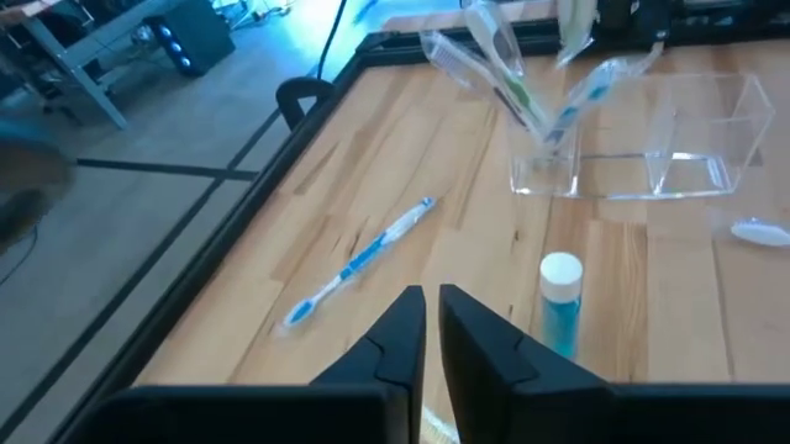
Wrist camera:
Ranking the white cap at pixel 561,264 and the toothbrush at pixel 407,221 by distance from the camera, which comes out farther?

the toothbrush

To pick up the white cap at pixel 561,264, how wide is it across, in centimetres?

2 centimetres

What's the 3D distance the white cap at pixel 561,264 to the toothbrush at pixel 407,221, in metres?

0.19 metres

